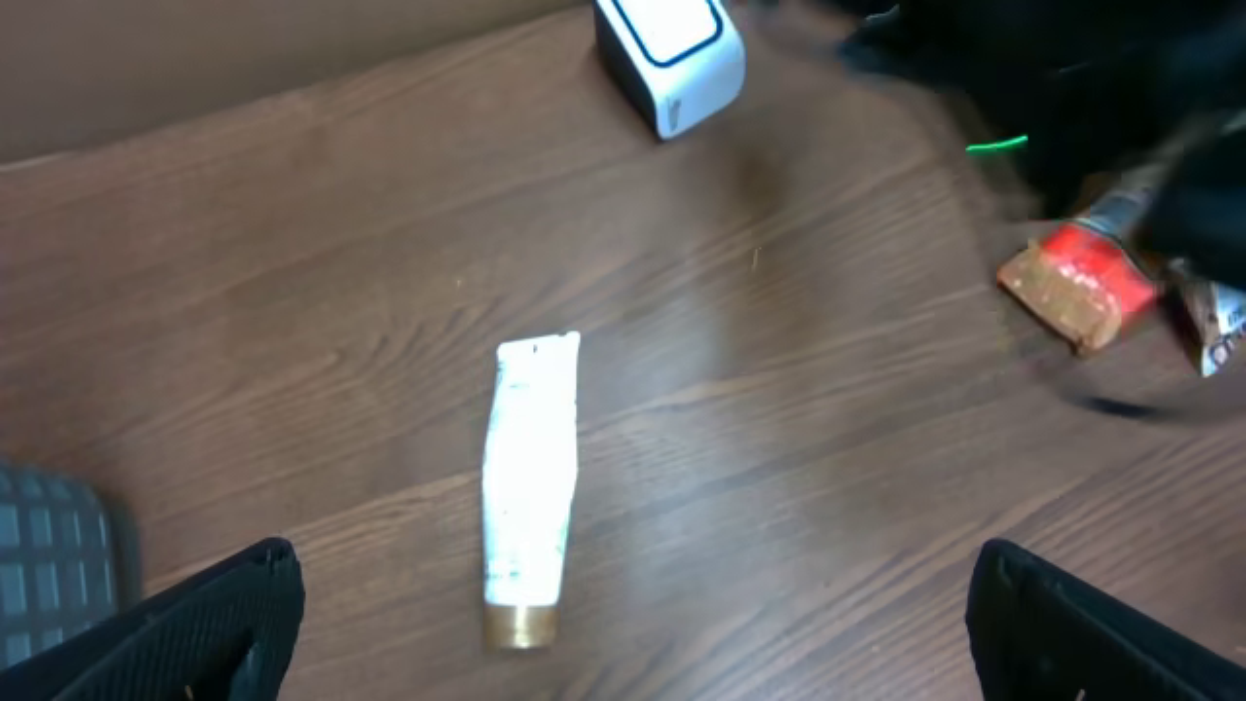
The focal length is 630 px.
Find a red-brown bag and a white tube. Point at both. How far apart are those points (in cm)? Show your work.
Red-brown bag: at (1081, 283), depth: about 47.9 cm
White tube: at (530, 489), depth: about 43.7 cm
Offset across the image: about 44.0 cm
Depth offset = 47.9 - 43.7 = 4.2 cm
Distance = sqrt(offset across the image^2 + depth offset^2) = sqrt(44.0^2 + 4.2^2) = 44.2 cm
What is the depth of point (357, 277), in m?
0.52
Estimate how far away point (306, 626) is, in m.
0.44
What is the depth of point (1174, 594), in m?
0.45
